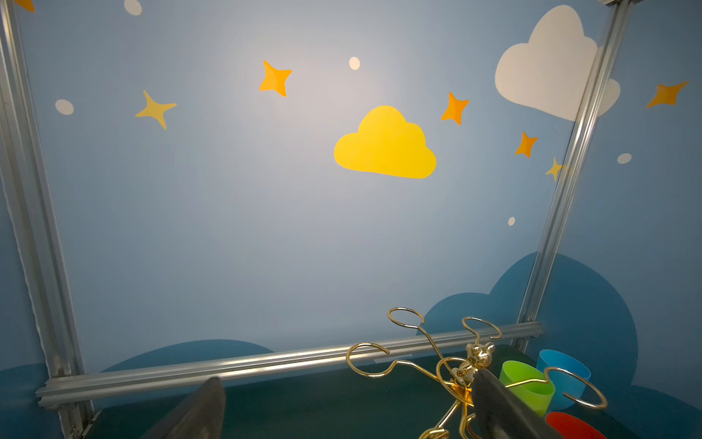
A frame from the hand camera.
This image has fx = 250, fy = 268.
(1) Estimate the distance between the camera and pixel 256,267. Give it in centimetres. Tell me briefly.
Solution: 53.3 cm, roughly.
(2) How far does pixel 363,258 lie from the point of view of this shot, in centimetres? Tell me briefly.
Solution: Roughly 60.5 cm.
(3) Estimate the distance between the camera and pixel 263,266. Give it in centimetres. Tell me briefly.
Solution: About 53.7 cm.
